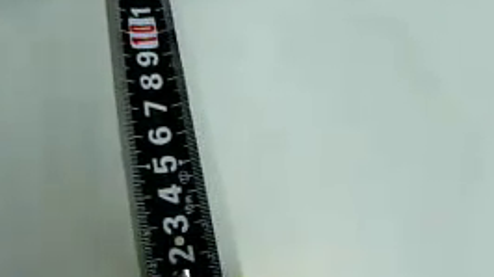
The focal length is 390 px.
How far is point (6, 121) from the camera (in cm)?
14.9
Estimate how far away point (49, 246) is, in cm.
13.2
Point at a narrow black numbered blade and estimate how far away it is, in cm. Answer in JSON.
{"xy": [171, 207], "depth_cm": 11.4}
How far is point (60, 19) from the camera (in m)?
0.163
